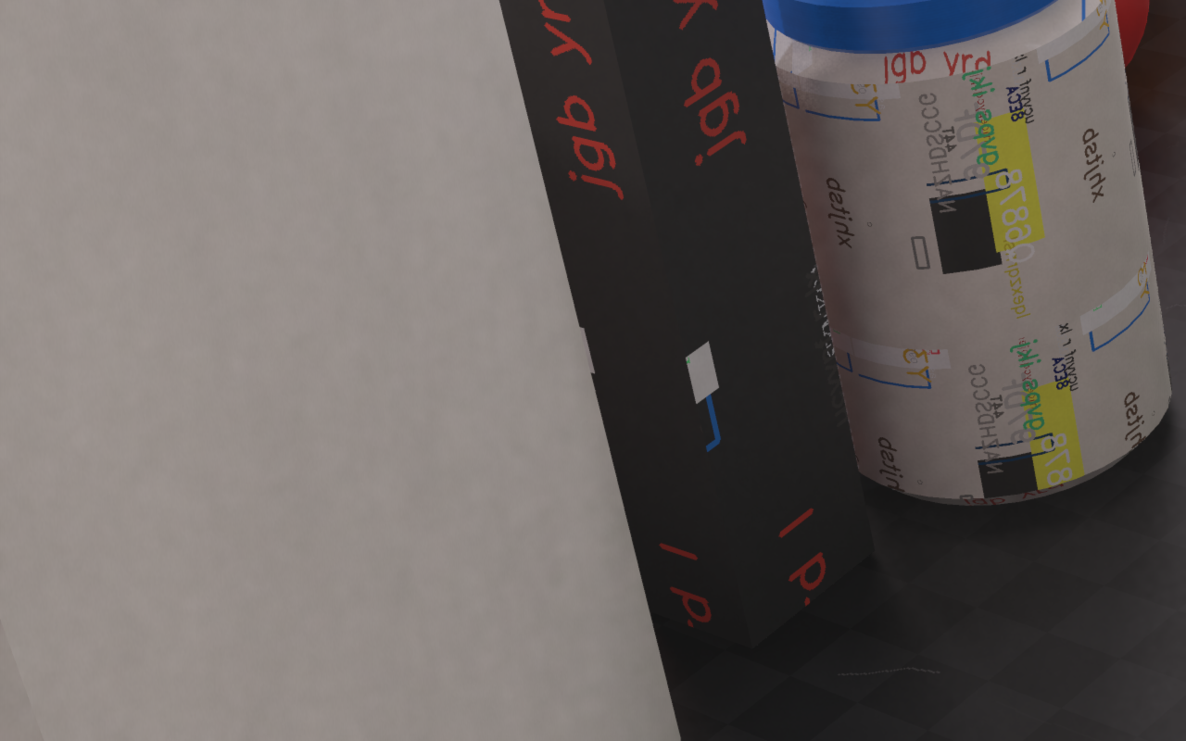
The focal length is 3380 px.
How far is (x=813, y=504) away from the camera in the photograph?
0.813 m

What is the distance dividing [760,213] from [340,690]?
0.272m

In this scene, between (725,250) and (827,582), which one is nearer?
(725,250)

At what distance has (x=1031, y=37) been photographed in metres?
0.781

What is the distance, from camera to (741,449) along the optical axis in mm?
790

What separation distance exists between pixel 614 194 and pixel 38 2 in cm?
32.8

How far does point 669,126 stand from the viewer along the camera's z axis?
2.456ft

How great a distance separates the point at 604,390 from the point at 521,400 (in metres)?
0.128

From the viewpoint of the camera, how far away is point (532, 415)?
2.226 ft

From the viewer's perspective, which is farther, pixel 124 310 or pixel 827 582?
pixel 827 582

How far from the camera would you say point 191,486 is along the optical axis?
474mm

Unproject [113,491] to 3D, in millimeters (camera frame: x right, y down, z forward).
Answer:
(-63, 16, 444)

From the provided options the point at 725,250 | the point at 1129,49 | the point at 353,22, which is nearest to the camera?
the point at 353,22

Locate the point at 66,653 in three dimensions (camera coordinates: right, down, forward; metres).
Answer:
(-0.066, 0.035, 0.421)

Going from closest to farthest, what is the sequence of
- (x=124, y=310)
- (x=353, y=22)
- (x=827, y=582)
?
(x=124, y=310)
(x=353, y=22)
(x=827, y=582)

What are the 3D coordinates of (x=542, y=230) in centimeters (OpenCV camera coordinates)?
(-1.1, -2.9, 70.7)

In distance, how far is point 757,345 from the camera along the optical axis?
0.786m

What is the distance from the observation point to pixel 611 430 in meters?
0.804

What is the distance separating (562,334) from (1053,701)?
0.483 ft

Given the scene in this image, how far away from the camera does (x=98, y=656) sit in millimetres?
432

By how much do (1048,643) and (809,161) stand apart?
0.418 ft

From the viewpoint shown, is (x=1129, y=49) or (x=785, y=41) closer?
(x=785, y=41)

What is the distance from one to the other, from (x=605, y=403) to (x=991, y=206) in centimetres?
10.2
